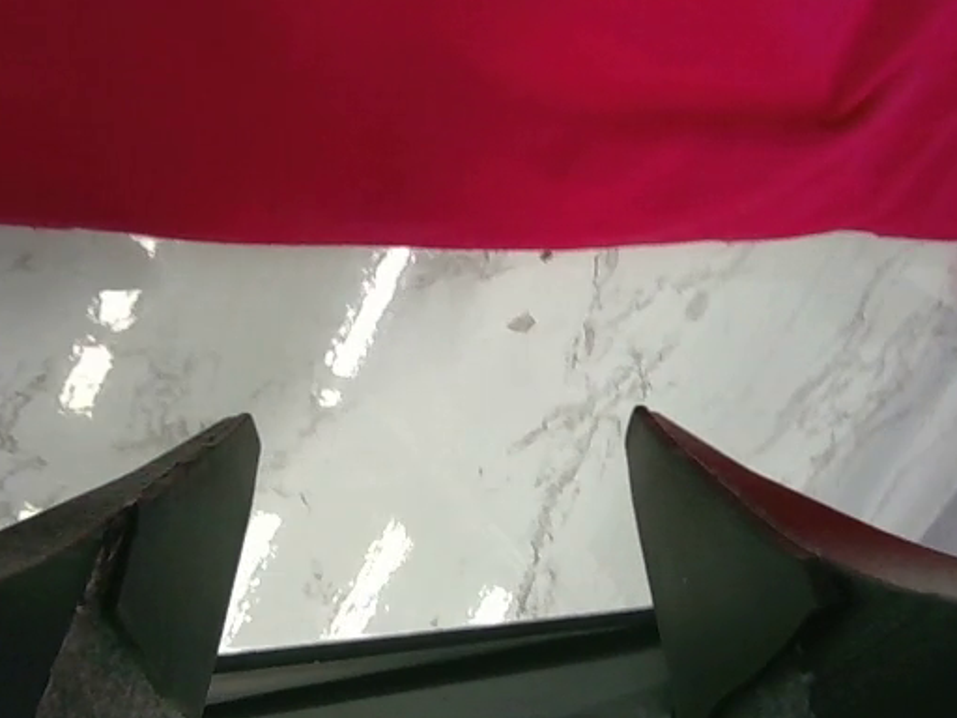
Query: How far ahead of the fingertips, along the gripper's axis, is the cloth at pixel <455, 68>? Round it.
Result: 0.08 meters
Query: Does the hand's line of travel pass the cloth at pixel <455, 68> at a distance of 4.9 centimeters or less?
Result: yes
